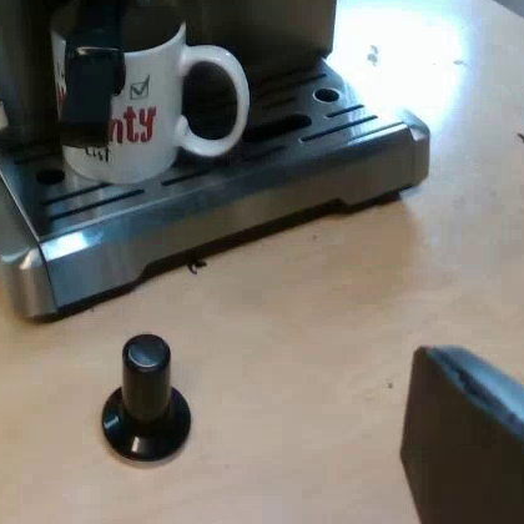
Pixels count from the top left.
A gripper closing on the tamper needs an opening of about 42 mm.
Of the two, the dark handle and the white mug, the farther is the white mug.
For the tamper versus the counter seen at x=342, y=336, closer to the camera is the tamper.
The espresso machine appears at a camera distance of 552 mm.
